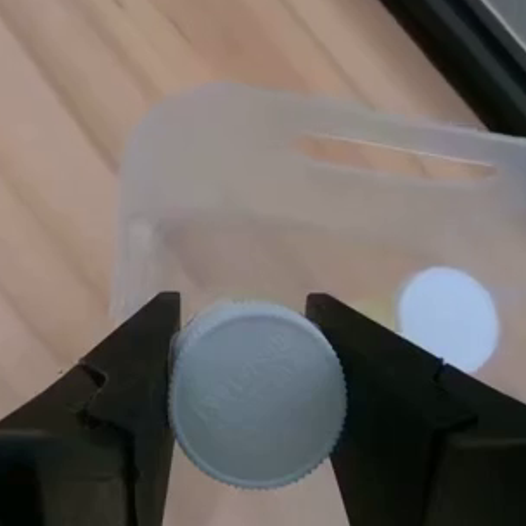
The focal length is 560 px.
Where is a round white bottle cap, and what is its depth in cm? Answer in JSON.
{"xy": [256, 378], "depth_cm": 8.3}
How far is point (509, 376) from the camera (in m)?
0.205
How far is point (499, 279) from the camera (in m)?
0.212
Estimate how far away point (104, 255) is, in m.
0.199
